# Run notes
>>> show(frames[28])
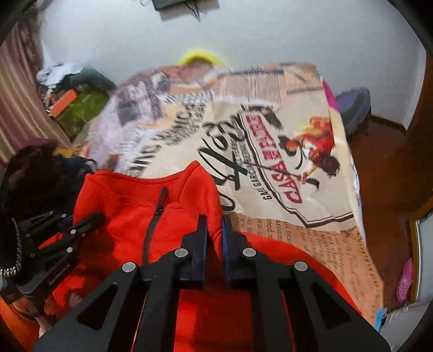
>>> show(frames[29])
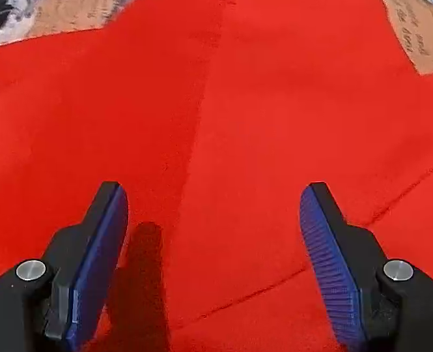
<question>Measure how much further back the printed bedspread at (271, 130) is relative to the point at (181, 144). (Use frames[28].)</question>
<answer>62 millimeters</answer>
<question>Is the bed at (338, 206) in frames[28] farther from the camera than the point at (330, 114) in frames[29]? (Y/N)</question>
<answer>Y</answer>
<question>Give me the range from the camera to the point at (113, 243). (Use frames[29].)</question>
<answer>103 millimeters</answer>
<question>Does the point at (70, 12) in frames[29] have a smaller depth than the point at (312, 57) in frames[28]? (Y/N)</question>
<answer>Y</answer>
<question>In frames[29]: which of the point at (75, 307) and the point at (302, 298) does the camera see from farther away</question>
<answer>the point at (302, 298)</answer>
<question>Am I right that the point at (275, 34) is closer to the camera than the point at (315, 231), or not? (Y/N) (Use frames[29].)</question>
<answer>N</answer>
